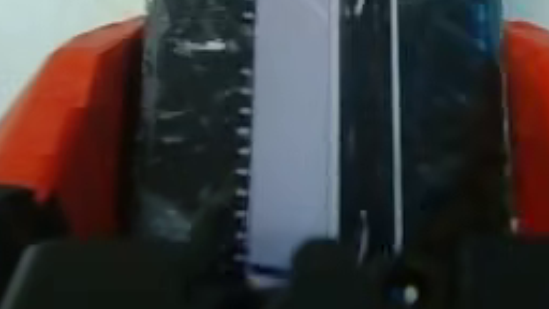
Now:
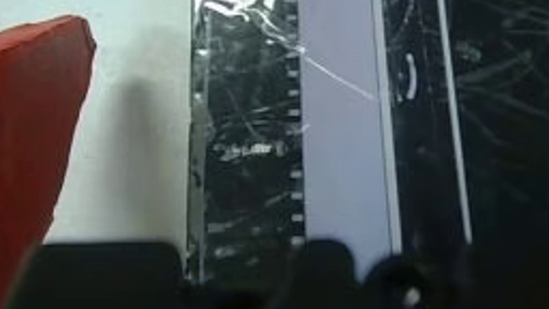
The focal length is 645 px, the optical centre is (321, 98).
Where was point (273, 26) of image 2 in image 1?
moved
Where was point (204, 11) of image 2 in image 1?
moved
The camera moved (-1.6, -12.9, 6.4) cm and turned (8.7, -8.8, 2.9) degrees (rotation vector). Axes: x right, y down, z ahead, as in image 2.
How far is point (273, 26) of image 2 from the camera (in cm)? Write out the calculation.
In image 1: it moved, so can't triangulate
Estimated depth ≈ 10.1 cm
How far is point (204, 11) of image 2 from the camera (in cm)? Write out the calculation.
In image 1: it moved, so can't triangulate
Estimated depth ≈ 10.3 cm
